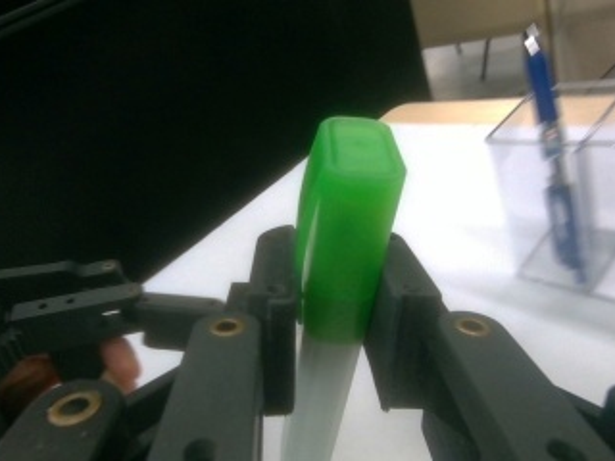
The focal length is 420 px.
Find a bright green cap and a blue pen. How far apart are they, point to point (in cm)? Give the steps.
Bright green cap: pixel (356, 168), depth ≈ 7.5 cm
Blue pen: pixel (565, 235), depth ≈ 22.2 cm
Difference across the image ≈ 13.7 cm
Depth difference = 22.2 − 7.5 = 14.7 cm
Distance = √(difference across the image² + depth difference²) = √(13.7² + 14.7²) = 20.1 cm
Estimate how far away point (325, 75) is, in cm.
120.1
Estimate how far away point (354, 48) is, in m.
1.240
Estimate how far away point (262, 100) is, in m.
1.095
